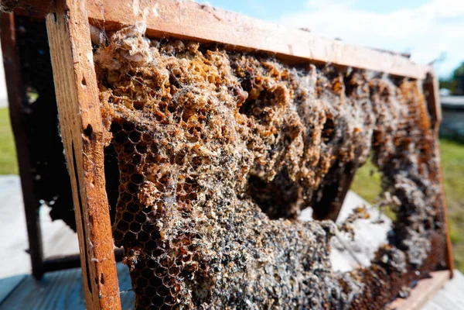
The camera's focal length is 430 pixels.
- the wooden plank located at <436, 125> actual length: 21.5 centimetres
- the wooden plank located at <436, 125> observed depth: 44.7 centimetres
